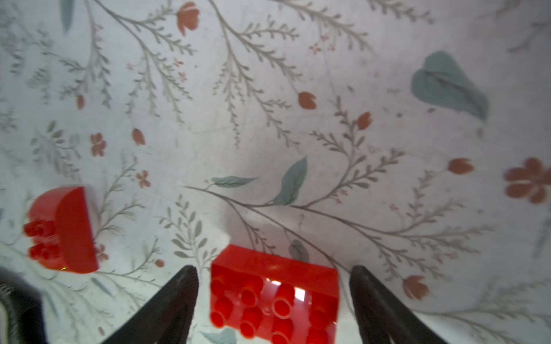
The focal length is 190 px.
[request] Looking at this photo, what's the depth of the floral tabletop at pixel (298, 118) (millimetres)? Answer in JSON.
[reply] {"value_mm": 97}
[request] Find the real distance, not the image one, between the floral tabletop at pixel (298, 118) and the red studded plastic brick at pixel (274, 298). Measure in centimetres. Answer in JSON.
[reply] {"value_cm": 8.1}
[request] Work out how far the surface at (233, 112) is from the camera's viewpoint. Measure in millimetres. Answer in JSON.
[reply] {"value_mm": 106}
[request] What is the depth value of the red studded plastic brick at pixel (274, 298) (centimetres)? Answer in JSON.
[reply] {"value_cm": 8.9}
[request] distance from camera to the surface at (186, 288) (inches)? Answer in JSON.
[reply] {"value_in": 3.4}
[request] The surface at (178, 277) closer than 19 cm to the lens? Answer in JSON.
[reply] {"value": true}
